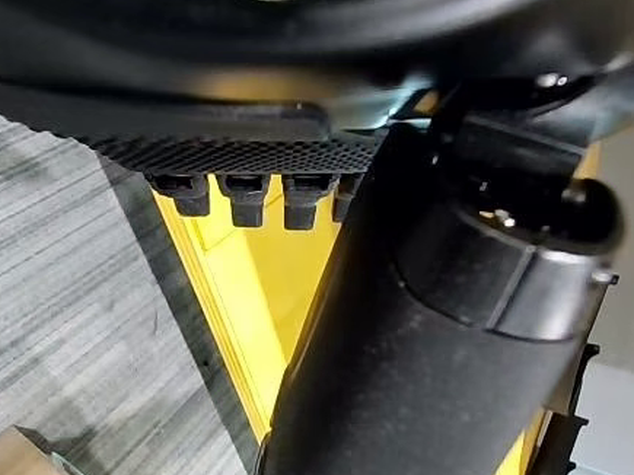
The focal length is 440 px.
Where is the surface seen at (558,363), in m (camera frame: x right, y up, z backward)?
(0.040, -0.021, -0.076)

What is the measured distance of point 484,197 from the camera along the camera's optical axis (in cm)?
6.9

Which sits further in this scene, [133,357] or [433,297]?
[133,357]

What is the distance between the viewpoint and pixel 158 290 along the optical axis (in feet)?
2.555

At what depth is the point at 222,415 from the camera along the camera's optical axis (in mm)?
986

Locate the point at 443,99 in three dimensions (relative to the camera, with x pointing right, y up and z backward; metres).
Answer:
(0.018, 0.019, -0.065)

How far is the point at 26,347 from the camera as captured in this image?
60.1cm

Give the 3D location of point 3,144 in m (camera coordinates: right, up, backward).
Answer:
(-0.404, 0.120, -0.546)

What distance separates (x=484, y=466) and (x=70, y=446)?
792 mm

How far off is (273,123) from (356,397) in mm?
50

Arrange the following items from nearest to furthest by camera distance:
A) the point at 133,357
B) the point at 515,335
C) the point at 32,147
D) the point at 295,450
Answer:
the point at 515,335
the point at 295,450
the point at 32,147
the point at 133,357

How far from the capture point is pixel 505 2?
0.160 ft

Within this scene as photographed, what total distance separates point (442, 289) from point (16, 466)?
0.699 meters

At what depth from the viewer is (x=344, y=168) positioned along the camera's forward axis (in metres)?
0.114

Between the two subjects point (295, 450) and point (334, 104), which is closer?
point (334, 104)

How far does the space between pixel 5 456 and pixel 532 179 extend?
73.5cm

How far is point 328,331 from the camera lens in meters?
0.082

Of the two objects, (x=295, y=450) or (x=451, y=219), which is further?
(x=295, y=450)

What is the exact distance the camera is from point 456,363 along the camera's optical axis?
7.3cm

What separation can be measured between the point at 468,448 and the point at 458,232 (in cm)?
4.1

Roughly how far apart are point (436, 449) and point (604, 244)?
0.143ft

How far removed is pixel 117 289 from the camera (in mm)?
709

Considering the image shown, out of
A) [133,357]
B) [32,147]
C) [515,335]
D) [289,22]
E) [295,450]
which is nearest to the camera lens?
[289,22]
